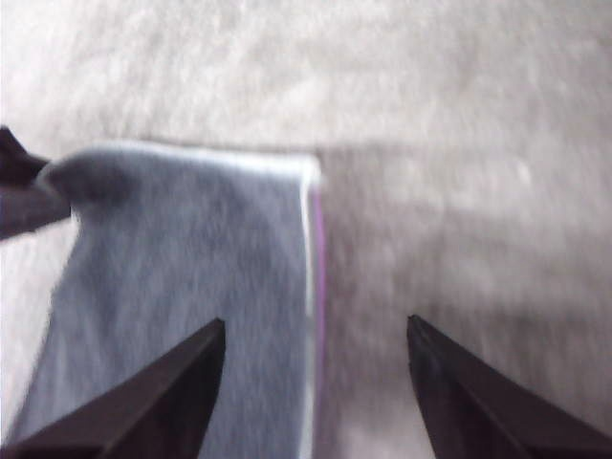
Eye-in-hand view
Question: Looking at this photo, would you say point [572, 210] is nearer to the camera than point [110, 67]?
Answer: yes

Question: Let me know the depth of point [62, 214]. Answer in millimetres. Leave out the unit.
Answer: 226

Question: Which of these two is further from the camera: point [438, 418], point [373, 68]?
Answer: point [373, 68]

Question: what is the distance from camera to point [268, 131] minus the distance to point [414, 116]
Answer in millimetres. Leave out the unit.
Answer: 45

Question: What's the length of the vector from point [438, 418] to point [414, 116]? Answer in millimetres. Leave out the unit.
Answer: 92

